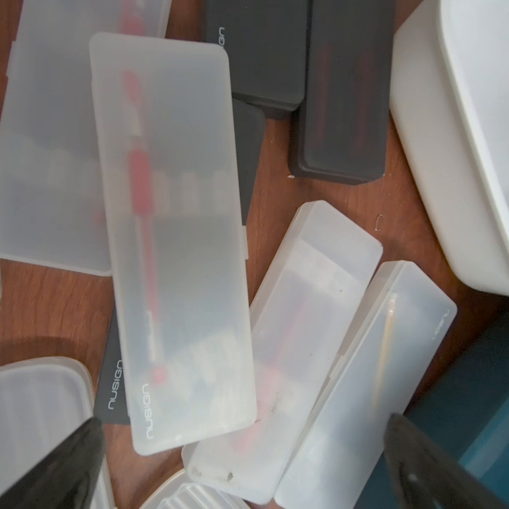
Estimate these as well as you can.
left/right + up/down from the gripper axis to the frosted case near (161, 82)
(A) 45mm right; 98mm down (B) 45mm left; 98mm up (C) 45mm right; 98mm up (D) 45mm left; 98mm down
B
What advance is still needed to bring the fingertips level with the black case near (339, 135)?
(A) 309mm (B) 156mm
B
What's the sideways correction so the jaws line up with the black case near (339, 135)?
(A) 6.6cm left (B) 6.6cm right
B
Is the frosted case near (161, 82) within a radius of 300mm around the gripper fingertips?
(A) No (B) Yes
B
